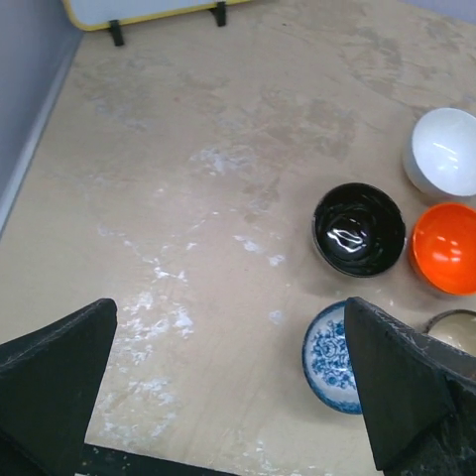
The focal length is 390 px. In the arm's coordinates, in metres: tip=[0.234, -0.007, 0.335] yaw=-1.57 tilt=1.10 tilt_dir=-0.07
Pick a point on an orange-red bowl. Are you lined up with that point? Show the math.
Orange-red bowl: at (454, 252)
Where the gripper would land if it went straight down: (206, 332)
Offset right in the image ~ 0.308 m
Offset up in the image ~ 0.098 m
Image right, in the arm's axes = (cos(yaw), sin(yaw)) = (cos(-1.57), sin(-1.57)) = (0.001, -1.000)
Image up, in the arm's axes = (-sin(yaw), cos(yaw)) = (1.000, 0.001)
Move = offset right * image right + offset up * image up = 0.308 * (0.001, -1.000) + 0.098 * (1.000, 0.001) = (0.098, -0.308) m
Goal = tip + move = (0.234, -0.007) + (0.098, -0.308) = (0.332, -0.315) m
Distance to move = sqrt(0.098**2 + (-0.308)**2) = 0.323 m
Lined up (within 0.02 m)? 0.323 >= 0.02, so no
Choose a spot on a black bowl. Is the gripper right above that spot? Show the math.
Black bowl: at (359, 233)
Where the gripper would land if it went straight down: (206, 332)
Offset right in the image ~ 0.186 m
Offset up in the image ~ 0.120 m
Image right, in the arm's axes = (cos(yaw), sin(yaw)) = (cos(-1.57), sin(-1.57)) = (0.001, -1.000)
Image up, in the arm's axes = (-sin(yaw), cos(yaw)) = (1.000, 0.001)
Move = offset right * image right + offset up * image up = 0.186 * (0.001, -1.000) + 0.120 * (1.000, 0.001) = (0.120, -0.186) m
Goal = tip + move = (0.234, -0.007) + (0.120, -0.186) = (0.354, -0.193) m
Distance to move = sqrt(0.120**2 + (-0.186)**2) = 0.221 m
Lined up (within 0.02 m)? 0.221 >= 0.02, so no
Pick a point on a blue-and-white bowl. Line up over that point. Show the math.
Blue-and-white bowl: at (328, 372)
Where the gripper would land if it went straight down: (206, 332)
Offset right in the image ~ 0.141 m
Offset up in the image ~ -0.045 m
Image right, in the arm's axes = (cos(yaw), sin(yaw)) = (cos(-1.57), sin(-1.57)) = (0.001, -1.000)
Image up, in the arm's axes = (-sin(yaw), cos(yaw)) = (1.000, 0.001)
Move = offset right * image right + offset up * image up = 0.141 * (0.001, -1.000) + (-0.045) * (1.000, 0.001) = (-0.045, -0.141) m
Goal = tip + move = (0.234, -0.007) + (-0.045, -0.141) = (0.189, -0.148) m
Distance to move = sqrt((-0.045)**2 + (-0.141)**2) = 0.148 m
Lined up before moving (within 0.02 m)? 0.148 >= 0.02, so no
